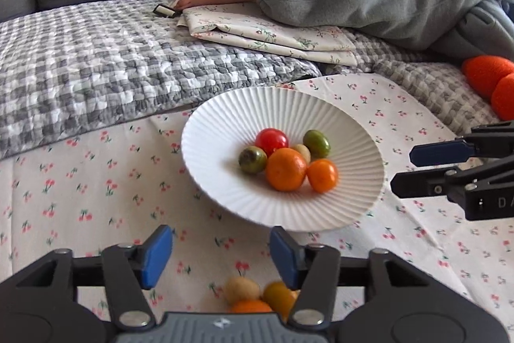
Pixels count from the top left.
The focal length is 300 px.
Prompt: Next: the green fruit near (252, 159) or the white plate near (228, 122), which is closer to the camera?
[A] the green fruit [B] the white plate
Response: A

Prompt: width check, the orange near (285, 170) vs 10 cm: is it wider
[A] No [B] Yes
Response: A

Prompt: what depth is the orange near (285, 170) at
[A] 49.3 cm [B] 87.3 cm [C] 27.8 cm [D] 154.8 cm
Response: C

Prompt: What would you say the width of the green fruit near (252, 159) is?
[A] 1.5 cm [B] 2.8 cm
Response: B

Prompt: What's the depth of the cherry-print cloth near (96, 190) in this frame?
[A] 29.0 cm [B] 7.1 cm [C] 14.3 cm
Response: A

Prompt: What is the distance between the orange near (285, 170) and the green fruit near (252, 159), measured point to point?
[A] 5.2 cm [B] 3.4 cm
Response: B

